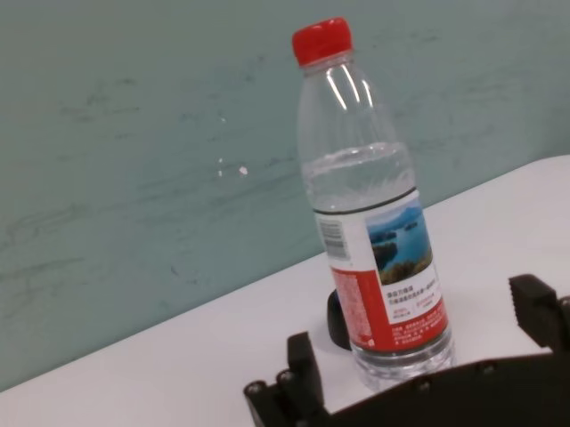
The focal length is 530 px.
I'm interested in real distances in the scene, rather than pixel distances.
Measured point to point, point (161, 266) and point (491, 110) are 48.5 centimetres apart.
Point (548, 232) has a depth from the camera of 52.2 centimetres.
The camera's distance to point (170, 265) is greater than its distance to point (543, 294) by 37.9 centimetres.
Relative to the camera, point (505, 58) sits at a depth of 73.1 centimetres.
The distance between the lens and point (491, 110) is 73.2 centimetres.
Straight-line distance, point (277, 300) to point (543, 294): 37.4 centimetres.
